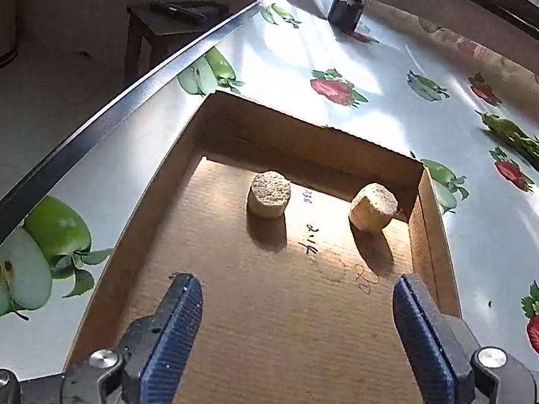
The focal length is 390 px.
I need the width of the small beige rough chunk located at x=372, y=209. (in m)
About 0.032 m across.

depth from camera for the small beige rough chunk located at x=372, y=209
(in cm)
Somewhere near 29.2 cm.

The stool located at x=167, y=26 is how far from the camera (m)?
Looks like 1.088 m.

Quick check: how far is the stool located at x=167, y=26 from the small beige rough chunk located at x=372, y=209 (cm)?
approx 104.0 cm

